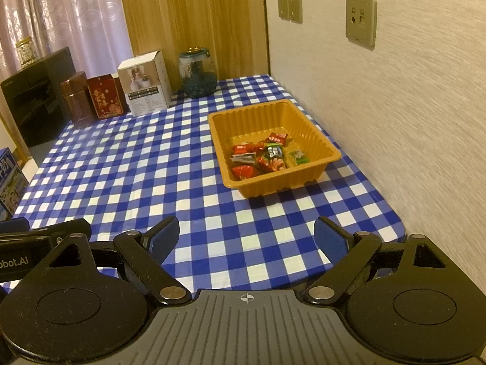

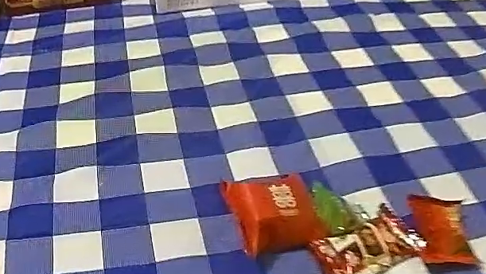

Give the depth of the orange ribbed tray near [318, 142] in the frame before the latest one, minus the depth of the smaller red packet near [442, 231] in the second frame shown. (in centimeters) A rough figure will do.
19 centimeters.

